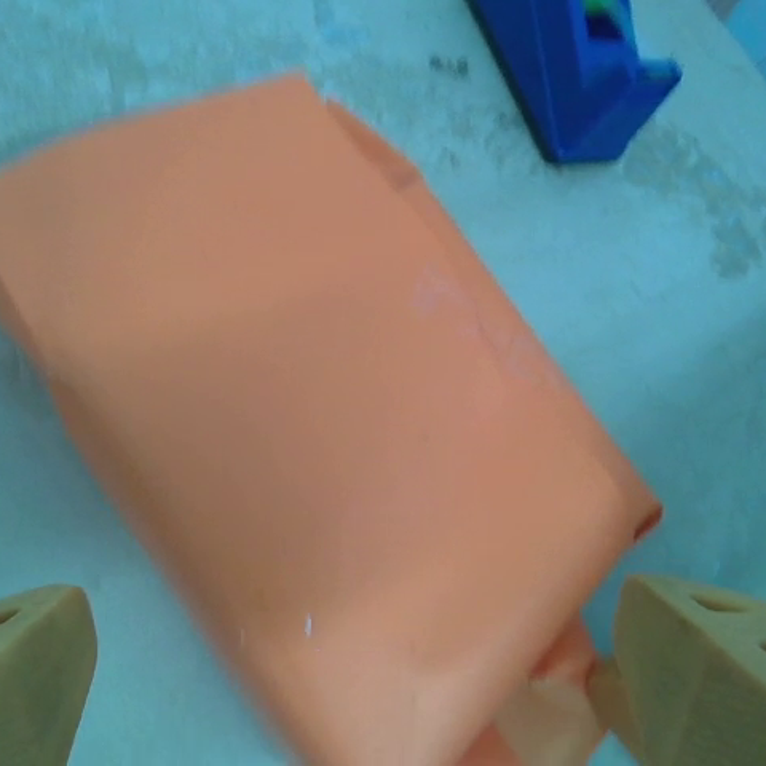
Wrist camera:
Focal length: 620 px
Q: Which way, left or right, is the correct direction to pan the camera to centre the blue dispenser?
(1) left
(2) right
A: (2)
Q: Measuring sideways from the blue dispenser, which edge of the frame, right or left, could a ruler reach in the shortest distance?
(1) right
(2) left
A: (1)
